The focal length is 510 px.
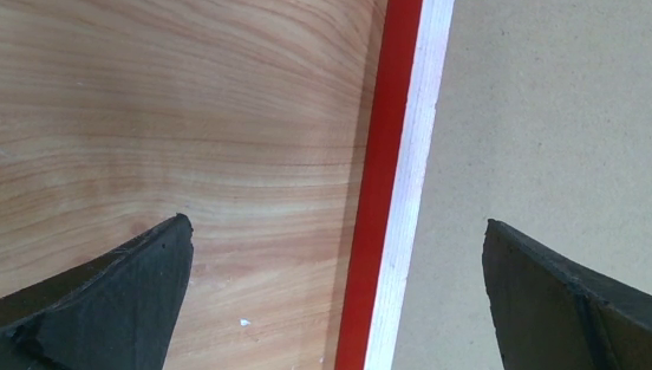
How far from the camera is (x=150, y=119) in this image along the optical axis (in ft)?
0.532

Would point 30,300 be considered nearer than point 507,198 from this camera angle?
Yes

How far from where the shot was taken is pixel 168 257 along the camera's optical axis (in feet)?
0.431

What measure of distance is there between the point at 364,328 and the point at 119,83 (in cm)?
13.5

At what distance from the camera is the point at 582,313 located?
8.9 cm

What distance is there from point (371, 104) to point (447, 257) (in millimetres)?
81

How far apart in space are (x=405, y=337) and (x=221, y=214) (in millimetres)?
110

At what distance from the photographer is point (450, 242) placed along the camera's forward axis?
0.765ft

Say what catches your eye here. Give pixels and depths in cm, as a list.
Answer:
- board [633, 96]: 26.8 cm

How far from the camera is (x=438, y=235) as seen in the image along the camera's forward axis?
229 mm

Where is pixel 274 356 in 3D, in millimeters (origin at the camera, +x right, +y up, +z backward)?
(-21, -71, -215)

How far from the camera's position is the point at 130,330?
0.356 ft

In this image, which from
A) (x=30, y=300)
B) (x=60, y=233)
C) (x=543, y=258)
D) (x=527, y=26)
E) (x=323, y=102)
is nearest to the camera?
(x=30, y=300)

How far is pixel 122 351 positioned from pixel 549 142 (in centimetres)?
21.2

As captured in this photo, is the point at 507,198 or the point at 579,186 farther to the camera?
the point at 579,186

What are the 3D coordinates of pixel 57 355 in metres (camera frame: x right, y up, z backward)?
(-0.041, -0.026, -0.080)

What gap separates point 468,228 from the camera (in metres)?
0.236

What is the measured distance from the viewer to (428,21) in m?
0.183
